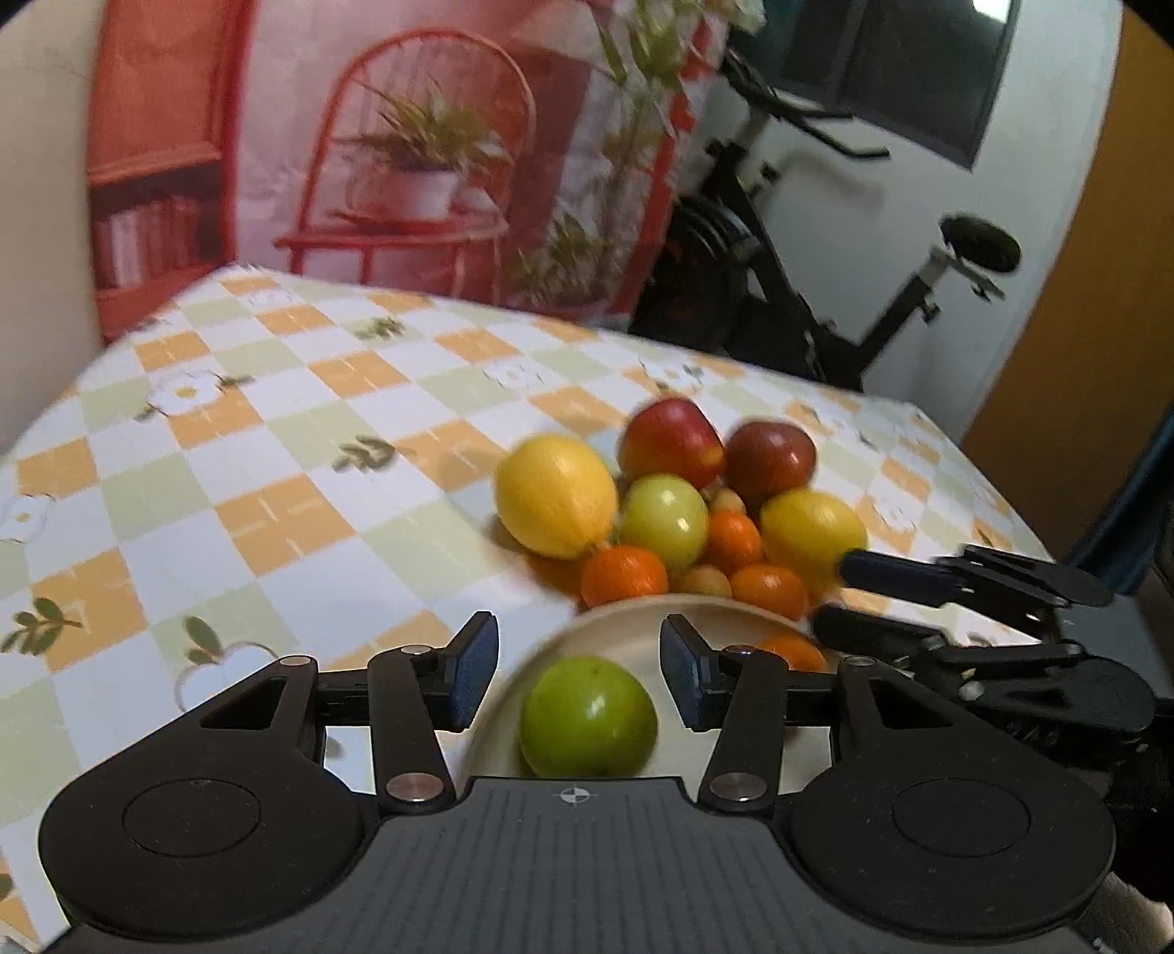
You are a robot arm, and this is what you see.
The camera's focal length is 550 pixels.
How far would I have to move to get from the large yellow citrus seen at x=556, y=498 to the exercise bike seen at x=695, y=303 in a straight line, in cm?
roughly 128.9 centimetres

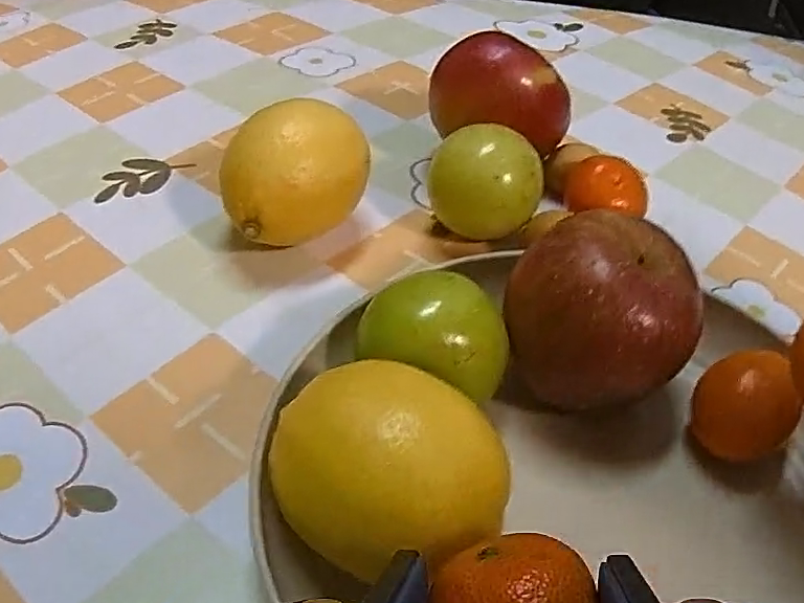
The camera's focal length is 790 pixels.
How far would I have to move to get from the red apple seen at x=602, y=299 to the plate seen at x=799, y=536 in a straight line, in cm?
roughly 10.0 centimetres

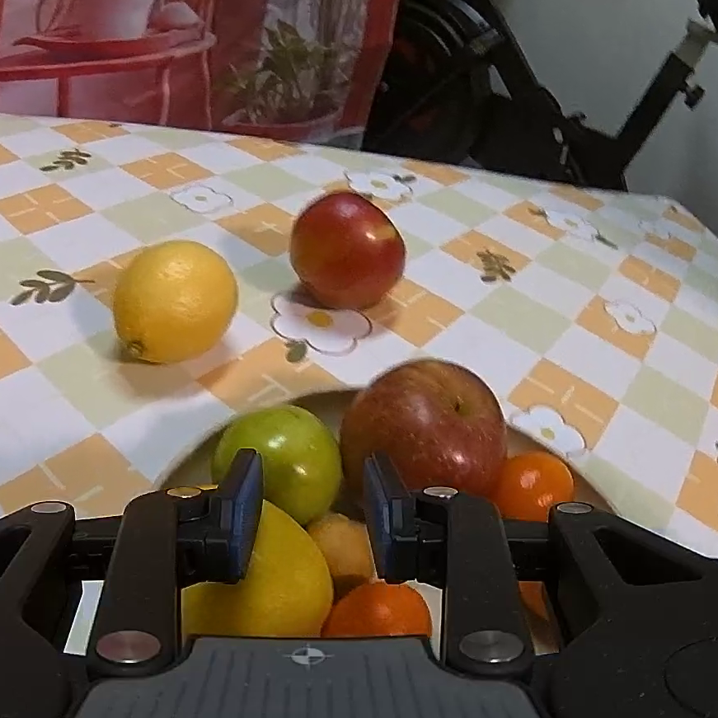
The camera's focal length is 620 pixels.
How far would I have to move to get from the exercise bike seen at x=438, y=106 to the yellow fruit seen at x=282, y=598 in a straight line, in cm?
roughly 140.6 centimetres

